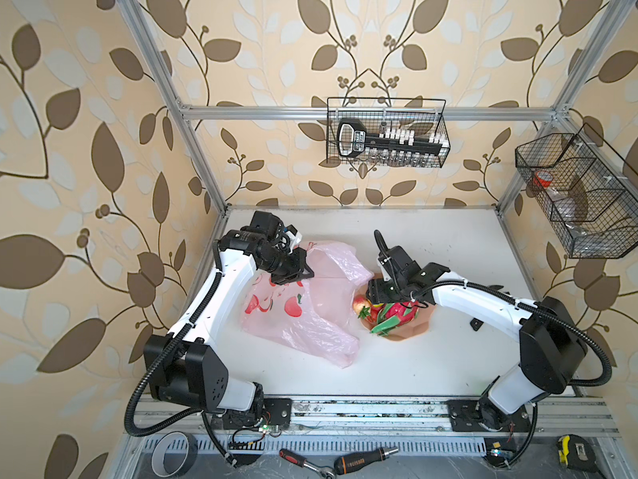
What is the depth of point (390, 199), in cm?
123.3
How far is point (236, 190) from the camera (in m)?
1.213
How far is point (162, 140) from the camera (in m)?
0.896
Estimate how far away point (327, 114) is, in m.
0.908
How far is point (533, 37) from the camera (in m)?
0.783
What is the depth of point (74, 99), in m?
0.610
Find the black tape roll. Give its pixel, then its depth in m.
(159, 450), 0.677 m
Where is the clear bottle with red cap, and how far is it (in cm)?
(569, 208), 80.2 cm
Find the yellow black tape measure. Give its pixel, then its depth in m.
(575, 451), 0.681 m
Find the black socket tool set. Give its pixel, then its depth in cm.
(389, 145), 85.7 cm
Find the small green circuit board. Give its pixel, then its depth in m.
(495, 448), 0.720 m
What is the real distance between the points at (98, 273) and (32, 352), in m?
0.181
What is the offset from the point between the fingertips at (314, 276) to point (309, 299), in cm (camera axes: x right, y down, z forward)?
-0.7, 5.0, -4.9
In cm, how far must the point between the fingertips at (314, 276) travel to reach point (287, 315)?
11.9
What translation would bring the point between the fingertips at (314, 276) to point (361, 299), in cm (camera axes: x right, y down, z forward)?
13.1, 7.6, 6.4
